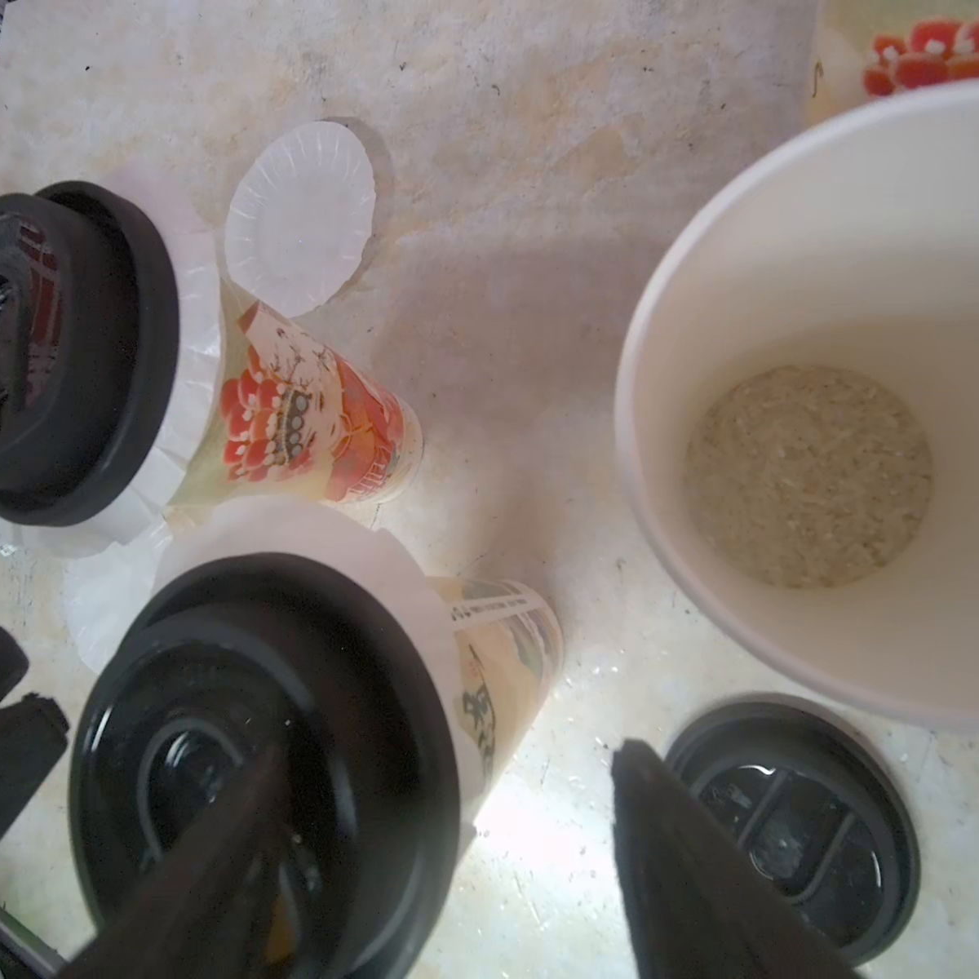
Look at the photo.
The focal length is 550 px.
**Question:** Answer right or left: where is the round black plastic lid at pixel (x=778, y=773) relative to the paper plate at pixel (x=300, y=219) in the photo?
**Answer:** right

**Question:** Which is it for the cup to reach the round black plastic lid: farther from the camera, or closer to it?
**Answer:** farther

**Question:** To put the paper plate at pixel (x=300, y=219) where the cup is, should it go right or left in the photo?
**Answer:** right

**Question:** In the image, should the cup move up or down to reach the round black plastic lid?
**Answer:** down

